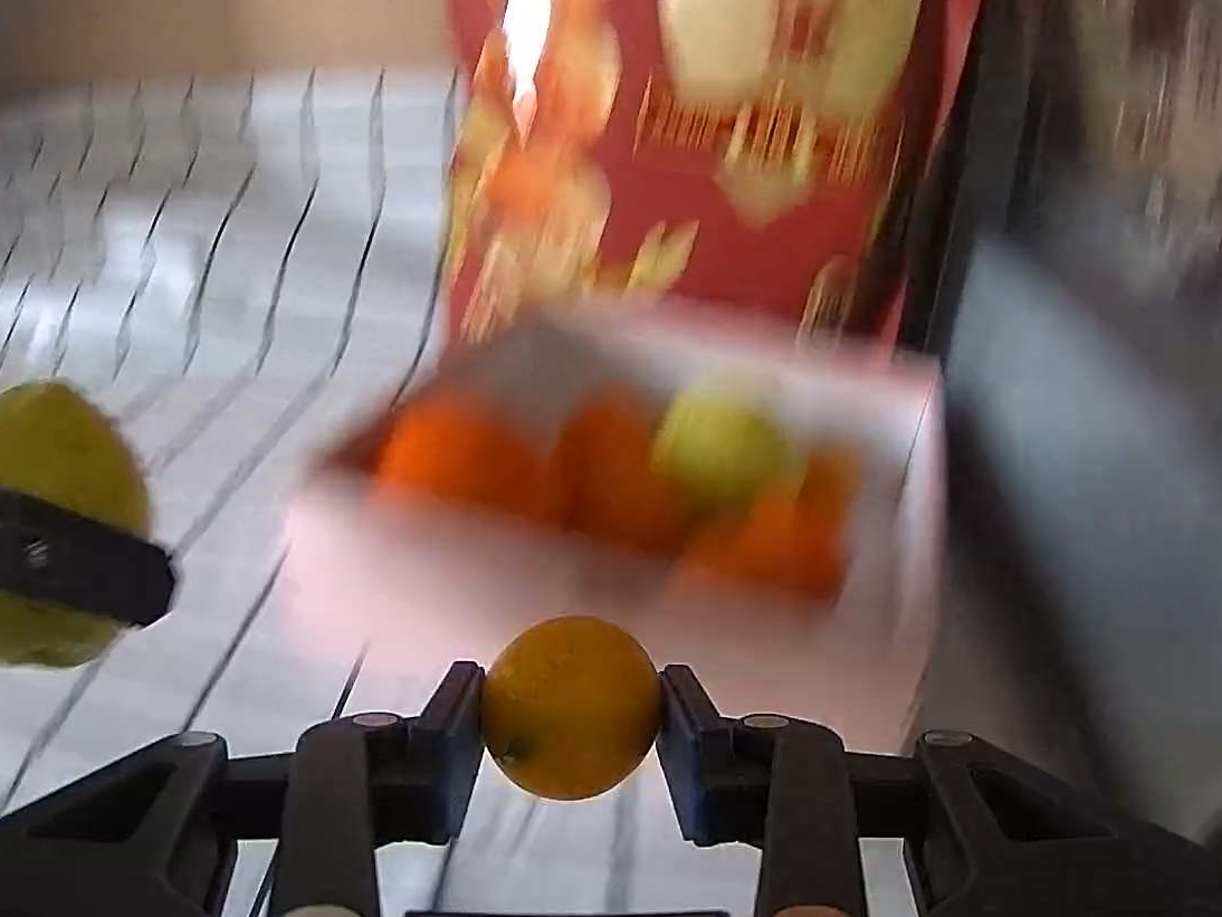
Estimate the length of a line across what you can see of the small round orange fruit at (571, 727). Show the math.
Real span ≈ 2.7 cm
Endpoints: (571, 617), (571, 800)
Span in the image = 800 − 617 = 183 px
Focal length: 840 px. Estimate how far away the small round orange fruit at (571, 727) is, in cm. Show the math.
Depth = focal length × real span / span in the image = 840 × 2.7 / 183 = 12.4 cm
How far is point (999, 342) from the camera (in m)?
0.328
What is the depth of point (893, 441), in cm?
35.4
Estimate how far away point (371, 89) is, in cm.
46.2
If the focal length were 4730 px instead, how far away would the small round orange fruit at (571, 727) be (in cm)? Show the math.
Depth = focal length × real span / span in the image = 4730 × 2.7 / 183 = 69.8 cm
